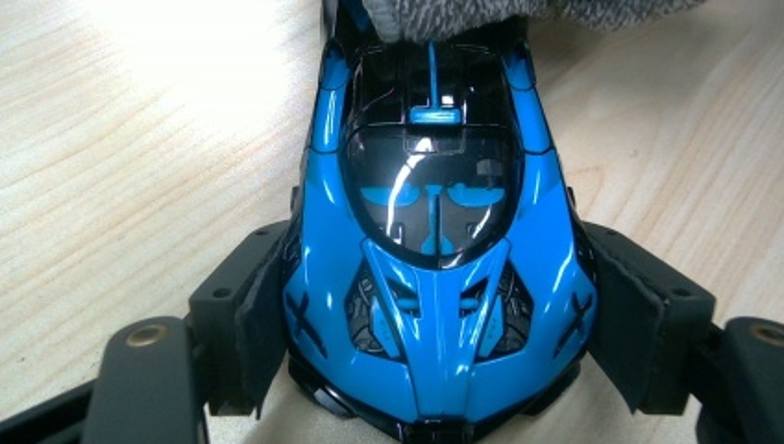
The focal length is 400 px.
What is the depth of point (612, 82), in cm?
15.0
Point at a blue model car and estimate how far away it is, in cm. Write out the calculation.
Pixel: (439, 282)
Opposite edges: (292, 219), (582, 237)
Span in the image = √((582 - 292)² + (237 - 219)²) = 291 px
Physical span ≈ 5.7 cm
Distance from the camera = focal length × physical span / span in the image = 400 × 5.7 / 291 = 7.8 cm
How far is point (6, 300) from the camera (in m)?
0.11
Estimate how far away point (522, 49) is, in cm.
9.9
